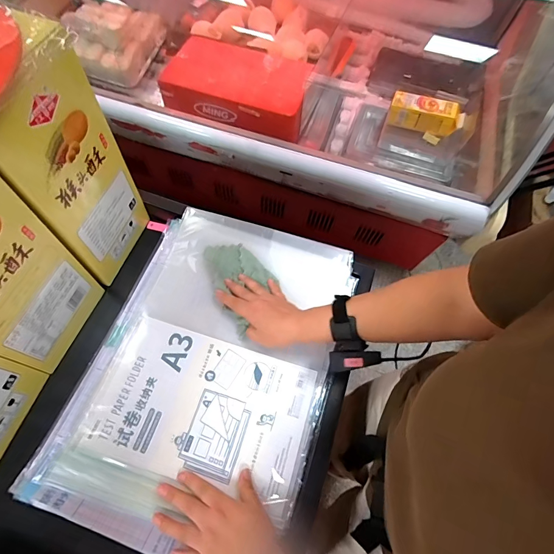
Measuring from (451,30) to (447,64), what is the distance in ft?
1.378

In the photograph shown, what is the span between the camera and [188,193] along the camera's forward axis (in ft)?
4.990

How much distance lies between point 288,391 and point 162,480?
0.684 feet

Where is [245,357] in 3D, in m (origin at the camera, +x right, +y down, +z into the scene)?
(-0.050, 0.129, 0.549)

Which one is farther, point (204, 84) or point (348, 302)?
point (204, 84)

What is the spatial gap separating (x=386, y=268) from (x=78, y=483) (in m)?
1.423

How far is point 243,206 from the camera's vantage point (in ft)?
5.121

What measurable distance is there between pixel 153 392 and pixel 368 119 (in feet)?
3.377

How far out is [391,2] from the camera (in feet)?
4.068

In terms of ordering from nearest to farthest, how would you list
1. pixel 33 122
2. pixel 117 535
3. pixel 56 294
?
pixel 33 122 < pixel 117 535 < pixel 56 294

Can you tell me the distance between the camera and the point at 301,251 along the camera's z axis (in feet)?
2.030

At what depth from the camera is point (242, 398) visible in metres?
0.523

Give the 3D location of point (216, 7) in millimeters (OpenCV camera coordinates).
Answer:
(-198, -884, 1125)

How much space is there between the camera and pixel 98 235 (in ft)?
1.786

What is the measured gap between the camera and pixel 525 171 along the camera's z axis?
2.690 feet

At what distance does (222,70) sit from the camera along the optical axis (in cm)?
101.3

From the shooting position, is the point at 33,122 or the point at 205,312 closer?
the point at 33,122

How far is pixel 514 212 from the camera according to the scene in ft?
4.091

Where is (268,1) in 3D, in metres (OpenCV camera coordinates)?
(-0.030, -1.011, 1.260)

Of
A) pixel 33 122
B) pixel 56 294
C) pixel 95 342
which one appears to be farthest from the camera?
pixel 95 342

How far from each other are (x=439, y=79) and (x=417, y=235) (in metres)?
0.493

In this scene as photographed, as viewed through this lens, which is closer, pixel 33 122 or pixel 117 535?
pixel 33 122

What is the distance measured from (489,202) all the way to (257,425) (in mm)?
834
